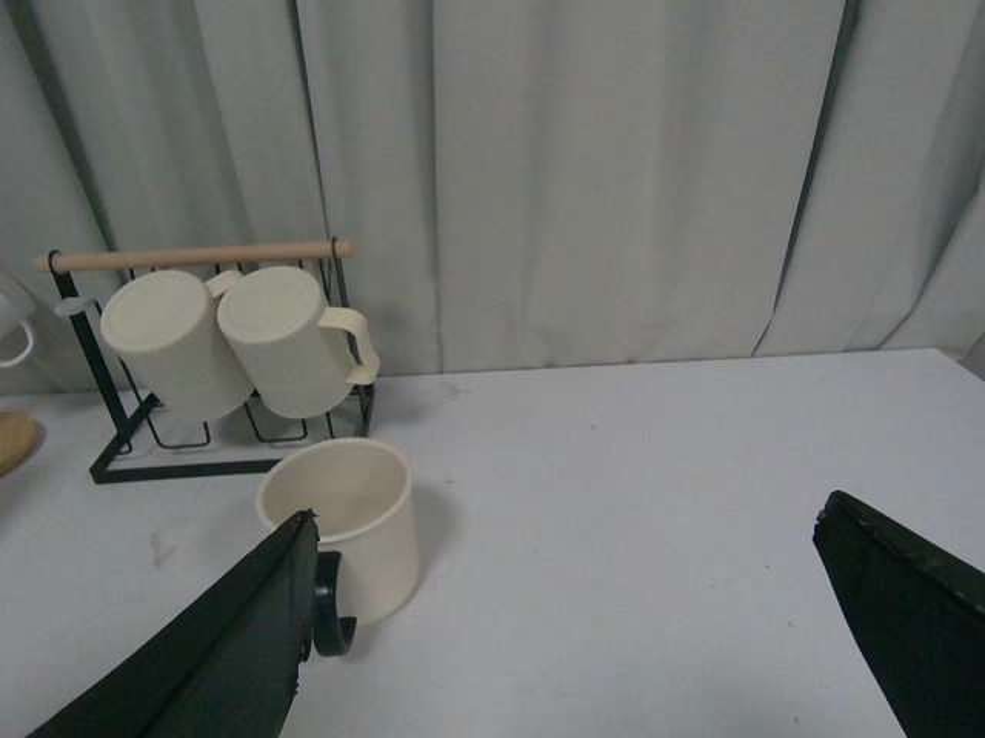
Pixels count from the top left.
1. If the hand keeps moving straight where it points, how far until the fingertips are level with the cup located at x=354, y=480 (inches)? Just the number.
10.3
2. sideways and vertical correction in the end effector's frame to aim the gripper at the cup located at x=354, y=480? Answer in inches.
left by 4.2 and down by 8.3
